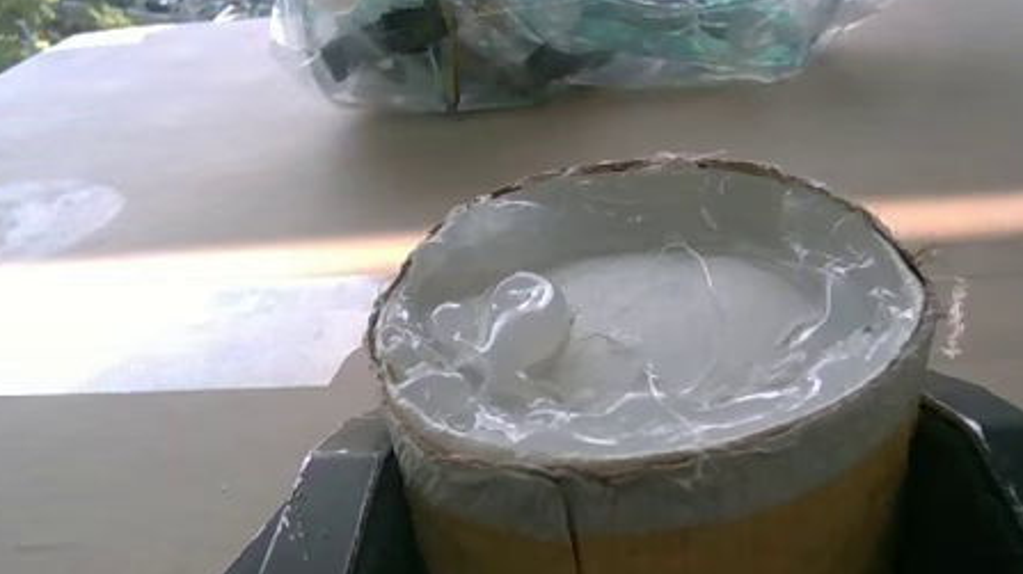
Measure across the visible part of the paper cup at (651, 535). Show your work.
Physical span ≈ 4.0 cm
Edges: (419, 540), (888, 530)
Apparent span = √((888 − 419)² + (540 − 530)²) = 469 px
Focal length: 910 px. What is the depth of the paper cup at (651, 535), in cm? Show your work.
Depth = focal length × physical span ÷ apparent span = 910 × 4.0 ÷ 469 = 7.8 cm
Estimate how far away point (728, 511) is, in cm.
6.7
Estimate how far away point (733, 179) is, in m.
0.100
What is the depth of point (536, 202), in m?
0.102
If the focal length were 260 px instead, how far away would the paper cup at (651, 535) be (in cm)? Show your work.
Depth = focal length × physical span ÷ apparent span = 260 × 4.0 ÷ 469 = 2.2 cm
